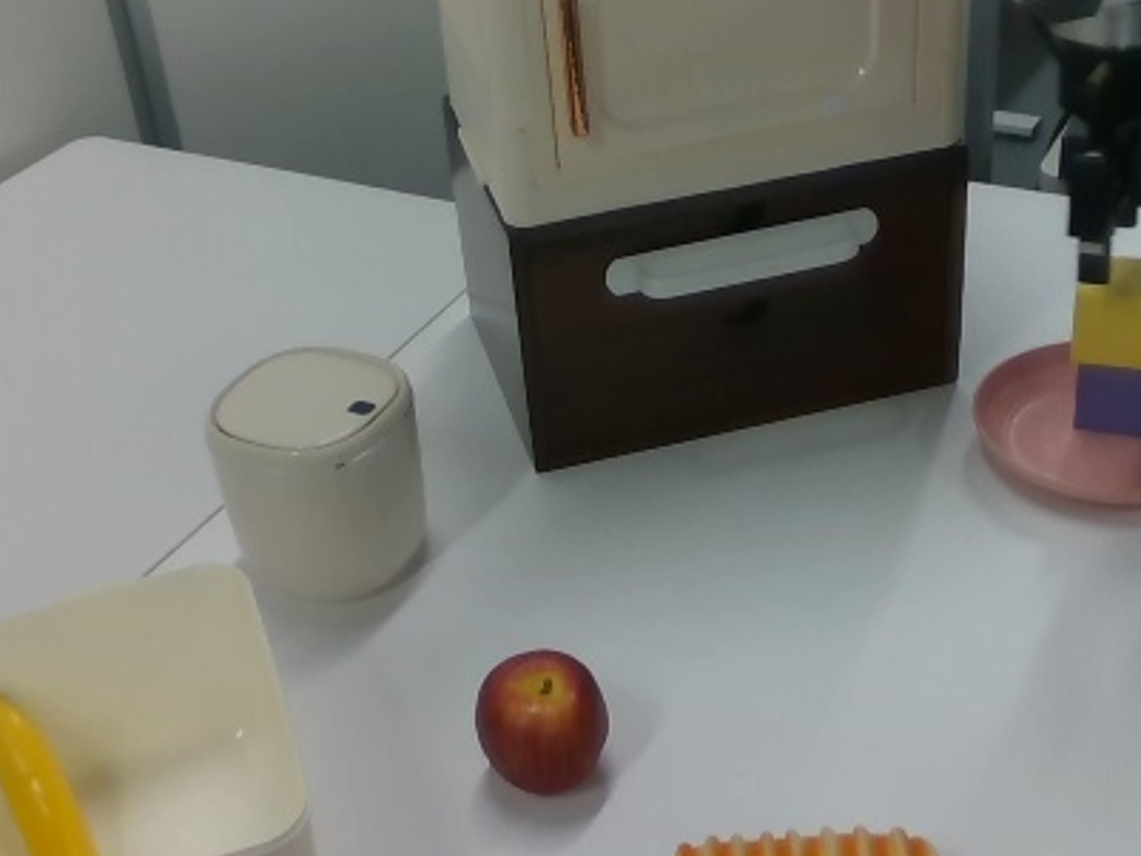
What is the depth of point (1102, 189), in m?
1.14
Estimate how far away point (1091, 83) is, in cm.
114.1
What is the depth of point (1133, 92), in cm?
113.4
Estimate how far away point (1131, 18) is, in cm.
110.3
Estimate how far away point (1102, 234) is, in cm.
114.7
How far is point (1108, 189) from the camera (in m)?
1.13
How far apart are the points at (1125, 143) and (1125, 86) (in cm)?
5.1
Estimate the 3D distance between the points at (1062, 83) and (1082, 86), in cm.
2.0
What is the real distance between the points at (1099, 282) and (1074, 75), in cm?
14.6
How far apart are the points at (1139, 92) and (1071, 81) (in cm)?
4.5
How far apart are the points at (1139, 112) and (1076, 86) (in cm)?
4.4
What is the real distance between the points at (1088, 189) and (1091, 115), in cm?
5.1
